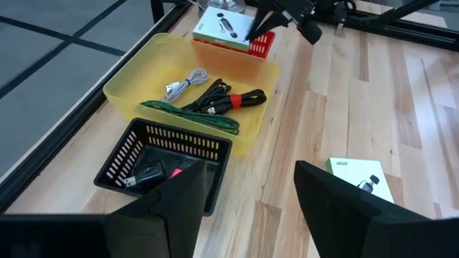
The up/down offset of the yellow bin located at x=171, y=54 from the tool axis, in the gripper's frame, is 1.6 inches up.
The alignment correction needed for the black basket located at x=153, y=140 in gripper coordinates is 5.2 inches left and 3.3 inches down.
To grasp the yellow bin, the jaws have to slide left.
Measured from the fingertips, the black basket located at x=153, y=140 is 11.4 inches away.
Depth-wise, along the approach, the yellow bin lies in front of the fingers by 16.3 inches.
